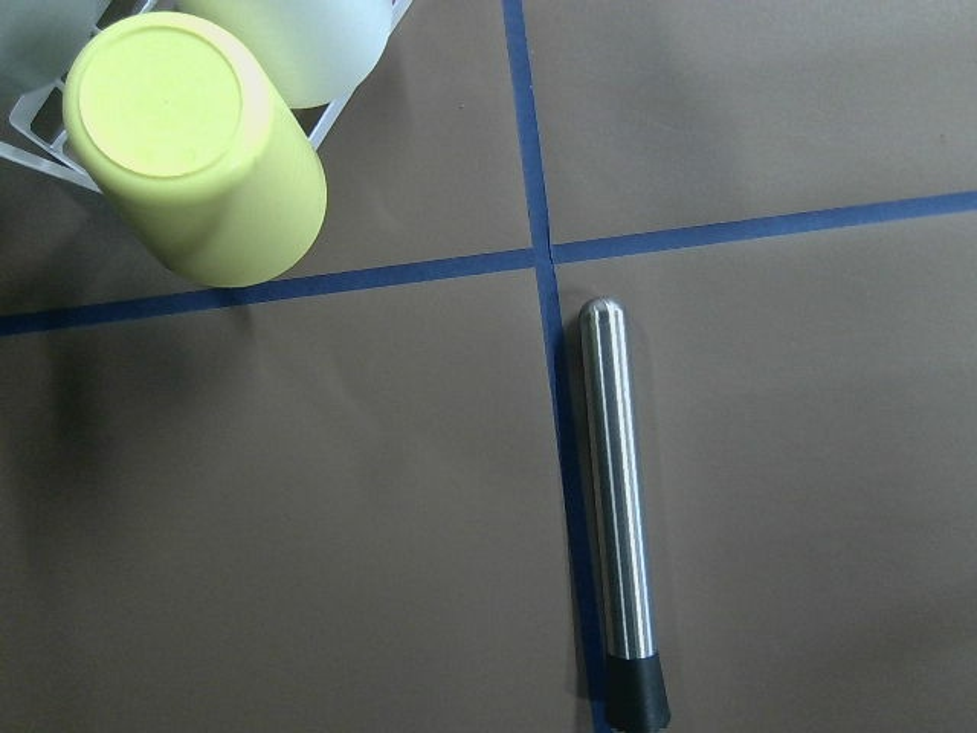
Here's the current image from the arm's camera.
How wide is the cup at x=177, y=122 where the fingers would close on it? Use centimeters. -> 5.8
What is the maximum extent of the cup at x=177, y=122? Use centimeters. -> 9.4
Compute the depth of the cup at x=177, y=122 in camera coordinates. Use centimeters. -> 19.8
